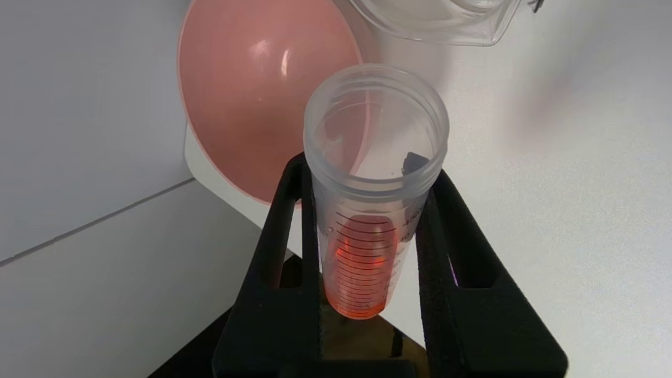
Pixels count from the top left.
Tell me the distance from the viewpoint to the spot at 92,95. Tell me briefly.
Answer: Somewhere near 29.9 centimetres.
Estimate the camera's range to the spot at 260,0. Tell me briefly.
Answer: 25.7 centimetres, roughly.
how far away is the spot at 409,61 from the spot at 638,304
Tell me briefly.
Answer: About 21.0 centimetres apart.
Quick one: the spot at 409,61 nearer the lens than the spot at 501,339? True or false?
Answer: false
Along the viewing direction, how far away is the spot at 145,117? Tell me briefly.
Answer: The depth is 35.4 centimetres.
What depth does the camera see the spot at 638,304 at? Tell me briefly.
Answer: I'd say 25.1 centimetres.
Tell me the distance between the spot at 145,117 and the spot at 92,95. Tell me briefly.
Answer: 5.7 centimetres
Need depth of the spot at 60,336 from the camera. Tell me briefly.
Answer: The depth is 41.0 centimetres.
